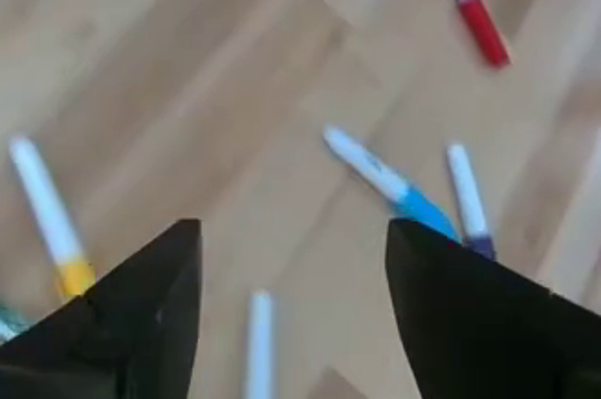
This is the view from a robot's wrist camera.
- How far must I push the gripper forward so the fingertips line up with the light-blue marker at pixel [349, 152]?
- Roughly 0.181 meters.
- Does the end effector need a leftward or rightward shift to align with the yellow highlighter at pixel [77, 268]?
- Left.
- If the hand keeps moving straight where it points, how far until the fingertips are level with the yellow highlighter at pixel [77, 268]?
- Roughly 0.103 meters.
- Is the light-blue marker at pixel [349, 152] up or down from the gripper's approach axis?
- Down.
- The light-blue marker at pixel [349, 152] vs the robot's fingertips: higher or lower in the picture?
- Higher.
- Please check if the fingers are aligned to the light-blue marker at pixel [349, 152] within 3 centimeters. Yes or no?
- No.
